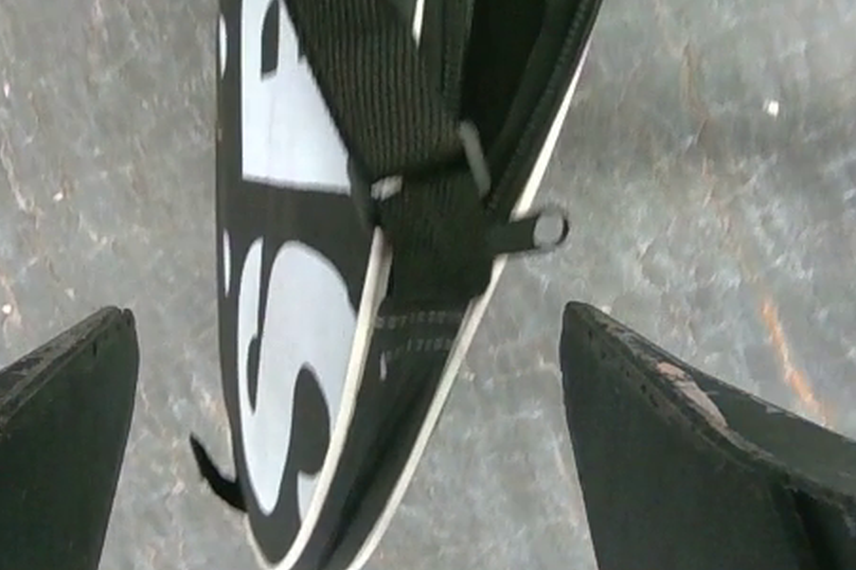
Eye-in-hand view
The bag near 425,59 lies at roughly 154 millimeters from the camera.
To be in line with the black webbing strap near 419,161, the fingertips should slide 14 millimeters right.
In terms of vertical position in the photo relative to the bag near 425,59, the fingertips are further down.
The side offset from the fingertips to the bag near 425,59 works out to 15 millimeters right.
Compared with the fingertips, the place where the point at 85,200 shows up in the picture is higher.
